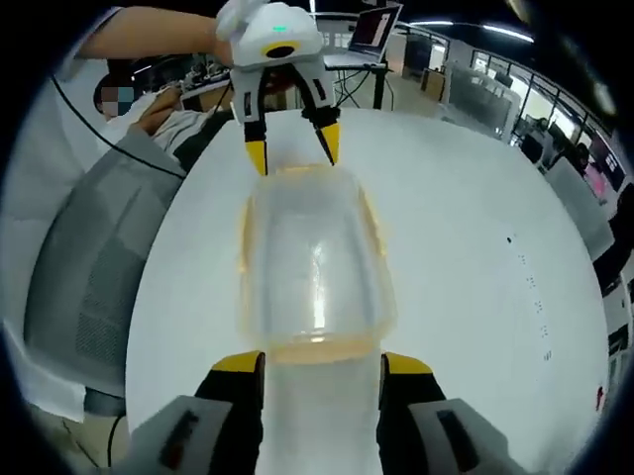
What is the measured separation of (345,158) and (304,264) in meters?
0.224

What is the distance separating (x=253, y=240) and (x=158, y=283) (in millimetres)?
154

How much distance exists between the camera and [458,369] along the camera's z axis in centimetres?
16.0

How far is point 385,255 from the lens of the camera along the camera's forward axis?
23.8 cm

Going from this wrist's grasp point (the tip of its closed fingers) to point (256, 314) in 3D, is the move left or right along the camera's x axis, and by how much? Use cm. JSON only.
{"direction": "left", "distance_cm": 7.7}

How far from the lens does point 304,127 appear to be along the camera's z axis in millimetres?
431

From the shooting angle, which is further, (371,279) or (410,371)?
(371,279)

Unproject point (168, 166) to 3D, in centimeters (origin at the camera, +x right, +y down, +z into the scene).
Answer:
(-31.1, -18.0, 32.2)

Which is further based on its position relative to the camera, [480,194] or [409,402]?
[480,194]

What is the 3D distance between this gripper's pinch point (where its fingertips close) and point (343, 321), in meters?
0.074

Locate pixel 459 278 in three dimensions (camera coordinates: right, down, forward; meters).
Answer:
(0.176, 0.032, 0.217)

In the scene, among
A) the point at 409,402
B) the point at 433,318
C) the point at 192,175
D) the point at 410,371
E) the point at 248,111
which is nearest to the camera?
the point at 409,402

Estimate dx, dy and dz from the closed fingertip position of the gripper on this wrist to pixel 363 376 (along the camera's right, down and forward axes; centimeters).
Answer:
(3.1, 6.1, 4.1)

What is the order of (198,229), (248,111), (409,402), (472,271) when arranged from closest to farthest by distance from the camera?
(409,402) < (248,111) < (472,271) < (198,229)

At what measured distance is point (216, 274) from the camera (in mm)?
231

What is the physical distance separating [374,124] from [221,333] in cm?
54.1

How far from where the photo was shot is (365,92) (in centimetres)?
194.4

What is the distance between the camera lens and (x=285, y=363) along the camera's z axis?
0.178m

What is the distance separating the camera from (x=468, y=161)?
0.367 meters

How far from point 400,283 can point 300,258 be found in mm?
118

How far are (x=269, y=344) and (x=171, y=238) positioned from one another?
0.225 meters

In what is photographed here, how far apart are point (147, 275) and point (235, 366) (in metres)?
0.265

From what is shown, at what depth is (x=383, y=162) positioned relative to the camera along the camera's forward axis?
34.1 cm

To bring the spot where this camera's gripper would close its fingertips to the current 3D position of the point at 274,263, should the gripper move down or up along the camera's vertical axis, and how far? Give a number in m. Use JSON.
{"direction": "up", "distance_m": 0.043}

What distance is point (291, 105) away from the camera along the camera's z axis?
1634 mm

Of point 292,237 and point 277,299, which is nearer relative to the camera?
point 277,299

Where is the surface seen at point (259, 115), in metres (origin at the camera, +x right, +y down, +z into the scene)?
(-0.059, -0.138, 0.168)
